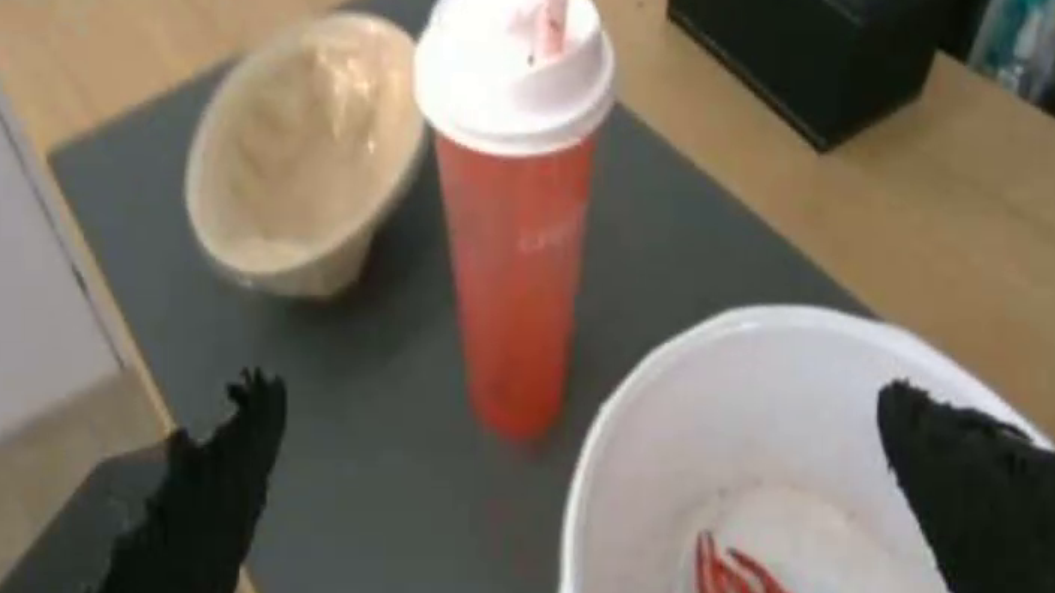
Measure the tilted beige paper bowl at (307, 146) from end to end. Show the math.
Actual span ≈ 21.3 cm
Endpoints: (233, 279), (380, 17)
Apparent span = sqrt((380 - 233)^2 + (279 - 17)^2) = 300 px
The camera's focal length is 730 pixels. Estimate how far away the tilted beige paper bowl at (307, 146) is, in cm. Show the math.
Distance = focal length * actual span / apparent span = 730 * 21.3 / 300 = 51.8 cm
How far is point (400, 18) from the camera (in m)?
0.679
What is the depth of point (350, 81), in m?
0.552
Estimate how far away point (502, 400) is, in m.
0.425
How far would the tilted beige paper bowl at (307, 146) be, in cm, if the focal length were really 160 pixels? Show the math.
Distance = focal length * actual span / apparent span = 160 * 21.3 / 300 = 11.4 cm
